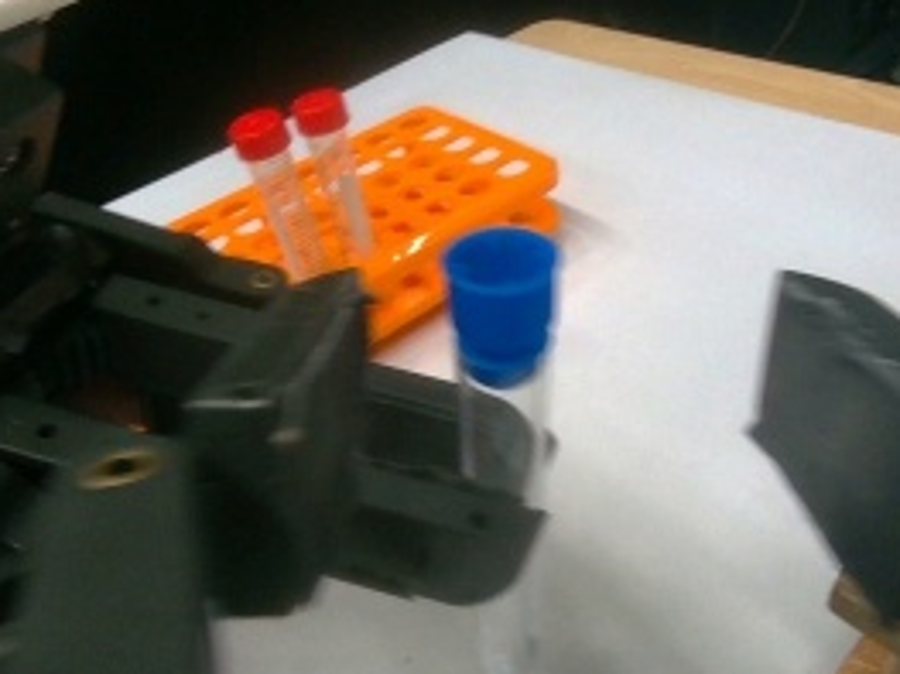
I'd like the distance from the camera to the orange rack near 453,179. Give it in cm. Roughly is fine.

around 37 cm

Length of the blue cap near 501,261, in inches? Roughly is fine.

around 1 in

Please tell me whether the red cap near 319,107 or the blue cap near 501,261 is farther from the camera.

the red cap

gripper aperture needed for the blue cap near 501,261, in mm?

around 14 mm

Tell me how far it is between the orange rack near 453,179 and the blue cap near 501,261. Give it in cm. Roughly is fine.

around 27 cm

